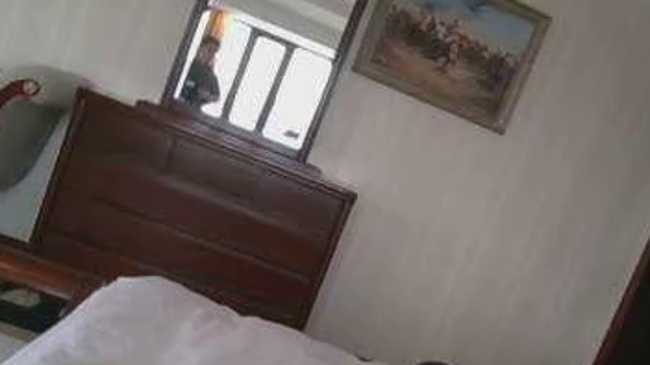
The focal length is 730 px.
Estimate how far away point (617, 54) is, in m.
3.63
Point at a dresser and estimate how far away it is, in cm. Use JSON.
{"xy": [156, 193], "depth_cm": 293.4}
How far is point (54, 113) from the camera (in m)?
2.90
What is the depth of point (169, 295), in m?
1.45
